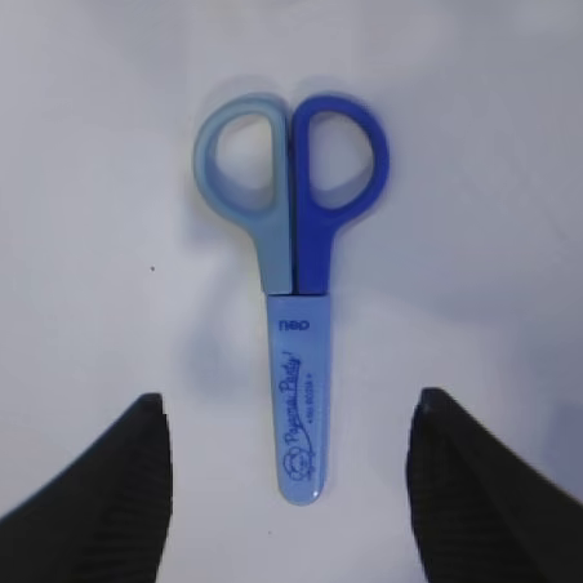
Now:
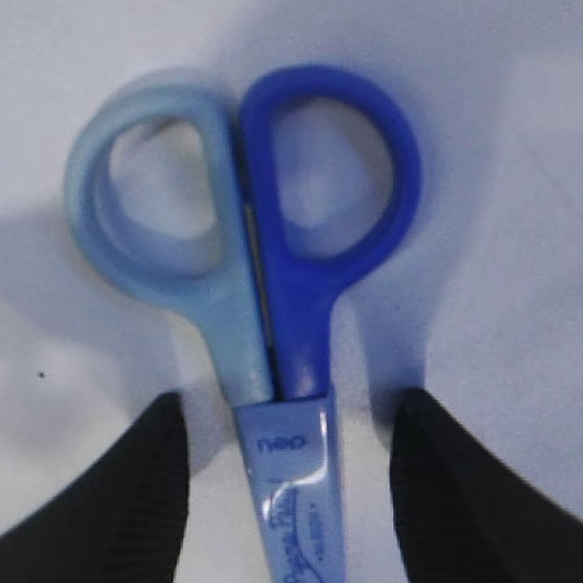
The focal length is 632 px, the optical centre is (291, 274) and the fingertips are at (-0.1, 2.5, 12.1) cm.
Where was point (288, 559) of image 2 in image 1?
[288, 419]
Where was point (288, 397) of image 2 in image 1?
[301, 293]
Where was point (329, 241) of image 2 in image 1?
[336, 199]
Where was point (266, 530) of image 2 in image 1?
[276, 393]
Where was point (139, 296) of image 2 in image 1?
[226, 215]
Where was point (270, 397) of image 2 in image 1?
[290, 292]
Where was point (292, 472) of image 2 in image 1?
[298, 347]
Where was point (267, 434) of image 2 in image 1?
[286, 317]
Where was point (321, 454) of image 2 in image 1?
[318, 337]
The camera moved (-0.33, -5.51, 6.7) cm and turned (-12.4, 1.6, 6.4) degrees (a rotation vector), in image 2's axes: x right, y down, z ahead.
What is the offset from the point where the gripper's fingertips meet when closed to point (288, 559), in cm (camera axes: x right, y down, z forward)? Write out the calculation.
Same point in image 1: (288, 419)
Lens distortion: small
Corrected for the turn = (288, 419) rotated by (12.4, -1.6, -6.4) degrees = (279, 280)
Parallax in y = 280 − 559 = -279 px
Pixels from centre = 280 − 274 = 6 px
Depth = (focal length × move down − pixels from centre × move ahead) ÷ parallax = (632 × (-5.51) − 6 × 6.7) ÷ (-279) = (-3482.32 − 40.2) ÷ (-279) = -3522.52 ÷ (-279) = 12.6 cm
Right of the camera = (x − centre x) × depth ÷ focal length = (288 − 291) × 12.6 ÷ 632 = -0.1 cm
Down from the camera = (y − centre y) × depth ÷ focal length = (559 − 274) × 12.6 ÷ 632 = 5.7 cm
Offset = (right, down, depth) − fingertips = (-0.1, 5.7, 12.6) − (-0.1, 2.5, 12.1) = (0.0, 3.2, 0.5) cm
Between the fingers? no
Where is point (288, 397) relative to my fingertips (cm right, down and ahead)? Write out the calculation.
Same point in image 1: (301, 293)
Lens distortion: small
Corrected for the turn = (301, 293) rotated by (12.4, -1.6, -6.4) degrees = (278, 155)
Parallax in y = 155 − 397 = -242 px
Pixels from centre = 155 − 274 = -119 px
Depth = (focal length × move down − pixels from centre × move ahead) ÷ parallax = (632 × (-5.51) − (-119) × 6.7) ÷ (-242) = (-3482.32 − (-797.3)) ÷ (-242) = -2685.02 ÷ (-242) = 11.1 cm
Right of the camera = (x − centre x) × depth ÷ focal length = (288 − 291) × 11.1 ÷ 632 = -0.1 cm
Down from the camera = (y − centre y) × depth ÷ focal length = (397 − 274) × 11.1 ÷ 632 = 2.2 cm
Offset = (right, down, depth) − fingertips = (-0.1, 2.2, 11.1) − (-0.1, 2.5, 12.1) = (0.0, -0.3, -1.0) cm
Between the fingers? yes
